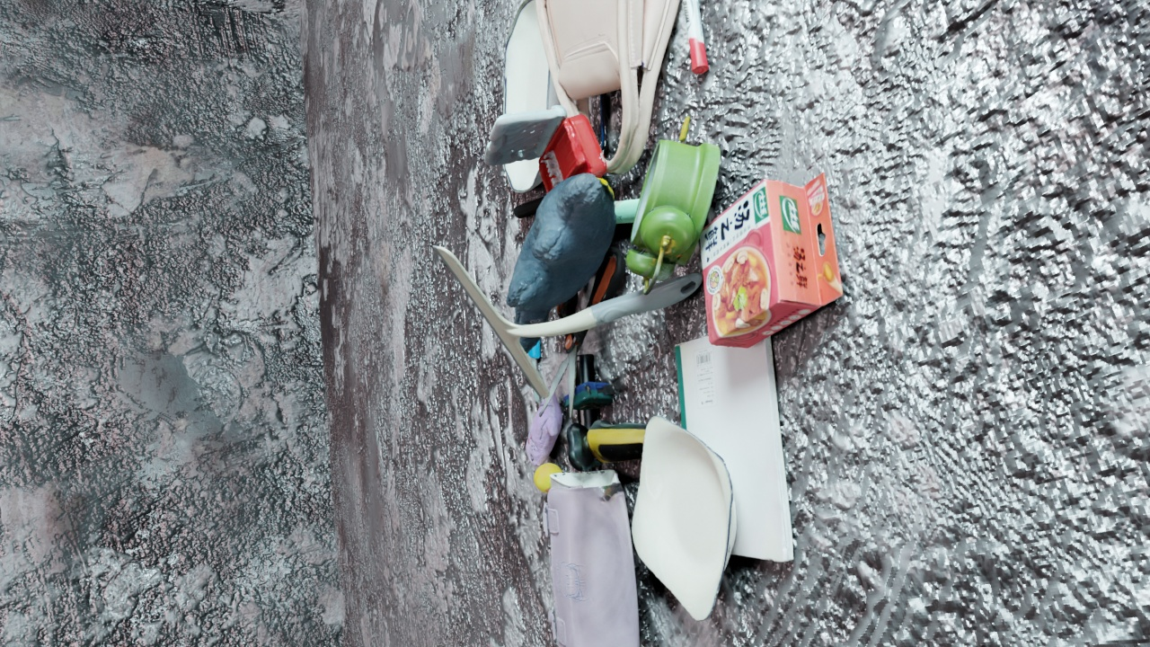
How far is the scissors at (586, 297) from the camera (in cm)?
99.8
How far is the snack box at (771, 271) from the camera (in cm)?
69.5
